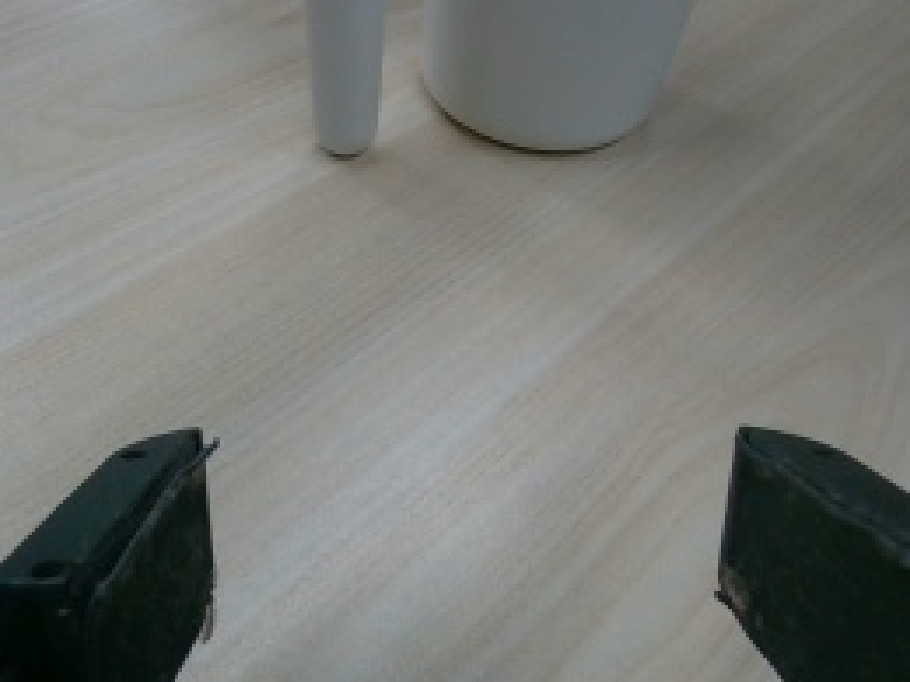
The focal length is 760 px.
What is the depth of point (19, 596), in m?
0.06
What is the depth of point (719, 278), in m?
0.19
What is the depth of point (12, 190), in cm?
19.0
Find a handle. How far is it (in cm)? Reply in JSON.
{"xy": [355, 96], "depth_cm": 19.4}
